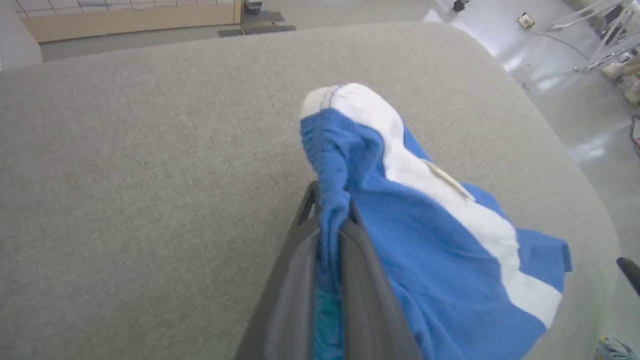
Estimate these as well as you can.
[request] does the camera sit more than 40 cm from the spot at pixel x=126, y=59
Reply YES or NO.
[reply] NO.
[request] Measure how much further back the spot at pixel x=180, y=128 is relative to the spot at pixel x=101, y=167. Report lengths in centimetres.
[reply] 2.9
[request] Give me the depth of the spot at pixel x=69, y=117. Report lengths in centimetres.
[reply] 15.6
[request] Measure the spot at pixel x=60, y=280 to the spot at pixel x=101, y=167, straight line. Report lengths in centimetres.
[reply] 6.6
